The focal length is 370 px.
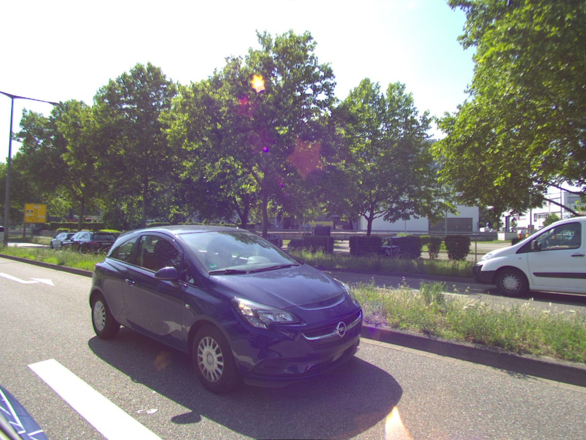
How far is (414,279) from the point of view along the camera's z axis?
1248cm

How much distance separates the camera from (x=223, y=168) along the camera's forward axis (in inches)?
859

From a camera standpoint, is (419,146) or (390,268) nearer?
(390,268)

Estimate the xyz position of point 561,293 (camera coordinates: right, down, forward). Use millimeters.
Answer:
(5857, 1548, 7904)

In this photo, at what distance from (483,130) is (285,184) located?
22132 mm

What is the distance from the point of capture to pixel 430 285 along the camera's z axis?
34.6 feet

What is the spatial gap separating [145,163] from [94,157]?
3493mm

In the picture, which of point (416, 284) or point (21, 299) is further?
point (416, 284)

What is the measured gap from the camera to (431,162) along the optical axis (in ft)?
75.3

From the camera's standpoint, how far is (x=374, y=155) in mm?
27545

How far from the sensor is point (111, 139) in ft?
89.9

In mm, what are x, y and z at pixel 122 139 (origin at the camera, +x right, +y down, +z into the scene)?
(-13550, -6223, 29195)

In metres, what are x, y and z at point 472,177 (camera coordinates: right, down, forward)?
(11.11, -2.56, 22.51)

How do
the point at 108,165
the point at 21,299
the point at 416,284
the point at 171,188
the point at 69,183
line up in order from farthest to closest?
1. the point at 69,183
2. the point at 171,188
3. the point at 108,165
4. the point at 416,284
5. the point at 21,299

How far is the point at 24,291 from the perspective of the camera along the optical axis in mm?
8955

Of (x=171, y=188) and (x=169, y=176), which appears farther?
(x=171, y=188)

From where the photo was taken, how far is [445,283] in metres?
11.4

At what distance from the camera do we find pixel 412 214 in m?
24.1

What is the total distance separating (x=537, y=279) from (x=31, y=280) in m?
13.5

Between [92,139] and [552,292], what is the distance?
28447 mm

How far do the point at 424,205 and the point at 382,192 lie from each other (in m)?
6.81

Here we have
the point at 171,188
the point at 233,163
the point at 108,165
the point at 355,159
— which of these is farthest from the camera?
the point at 171,188

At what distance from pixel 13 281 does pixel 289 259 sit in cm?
1054
